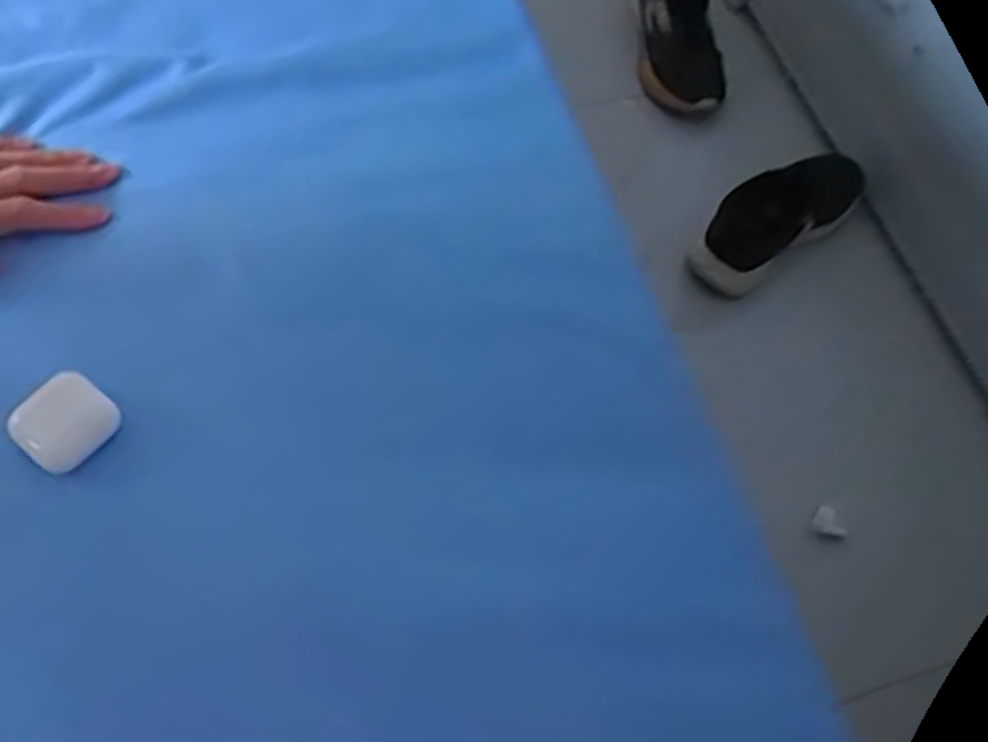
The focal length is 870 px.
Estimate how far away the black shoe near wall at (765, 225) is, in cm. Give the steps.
Edge pixels: (692, 273), (852, 159)
True size ≈ 24.7 cm
Size in the image = √((852 − 692)² + (273 − 159)²) = 196 px
Depth = focal length × true size ÷ size in the image = 870 × 24.7 ÷ 196 = 109.6 cm
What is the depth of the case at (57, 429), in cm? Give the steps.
Edge pixels: (27, 456), (101, 390)
True size ≈ 5.0 cm
Size in the image = √((101 − 27)² + (456 − 390)²) = 99 px
Depth = focal length × true size ÷ size in the image = 870 × 5.0 ÷ 99 = 43.9 cm
